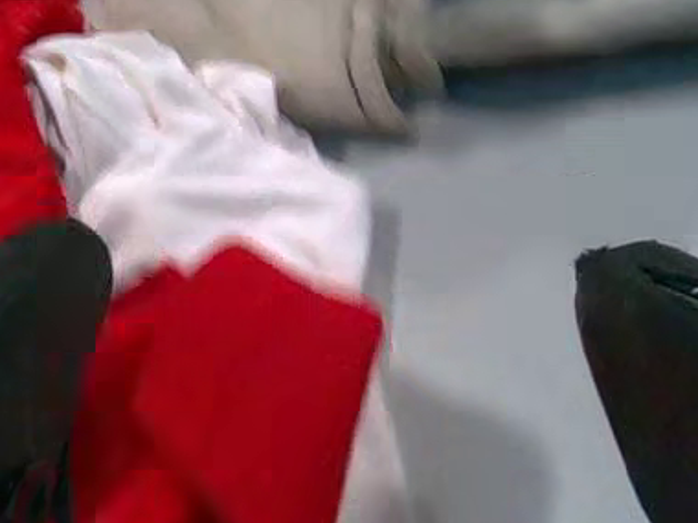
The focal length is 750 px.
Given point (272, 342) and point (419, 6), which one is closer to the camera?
point (272, 342)

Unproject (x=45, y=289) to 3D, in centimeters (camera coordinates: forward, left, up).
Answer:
(7.9, 3.3, -0.3)

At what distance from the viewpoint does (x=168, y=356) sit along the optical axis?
4.96 inches

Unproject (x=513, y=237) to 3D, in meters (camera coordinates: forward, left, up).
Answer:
(0.199, -0.042, 0.006)

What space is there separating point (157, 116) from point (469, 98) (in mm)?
95

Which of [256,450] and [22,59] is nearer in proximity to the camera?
[256,450]

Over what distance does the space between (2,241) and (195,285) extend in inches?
1.97

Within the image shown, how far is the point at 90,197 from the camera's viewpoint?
19.6cm

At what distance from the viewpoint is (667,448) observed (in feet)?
0.275

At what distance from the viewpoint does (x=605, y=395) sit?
99 millimetres

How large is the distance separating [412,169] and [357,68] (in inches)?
1.34

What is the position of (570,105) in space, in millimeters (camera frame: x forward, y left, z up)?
(214, -62, 44)

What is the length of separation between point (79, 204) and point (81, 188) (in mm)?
16

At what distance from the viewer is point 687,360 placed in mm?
77

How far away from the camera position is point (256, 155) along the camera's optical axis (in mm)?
211

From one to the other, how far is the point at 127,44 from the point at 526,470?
0.182 metres

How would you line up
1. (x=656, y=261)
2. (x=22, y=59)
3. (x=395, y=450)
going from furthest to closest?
(x=22, y=59) → (x=395, y=450) → (x=656, y=261)

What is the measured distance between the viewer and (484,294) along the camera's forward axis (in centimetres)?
19.3

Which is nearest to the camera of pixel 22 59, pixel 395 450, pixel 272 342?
pixel 272 342

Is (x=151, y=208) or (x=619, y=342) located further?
(x=151, y=208)

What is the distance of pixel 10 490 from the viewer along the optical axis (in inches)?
2.77

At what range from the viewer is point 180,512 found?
0.415 feet

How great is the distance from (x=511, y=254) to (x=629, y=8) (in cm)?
6.9
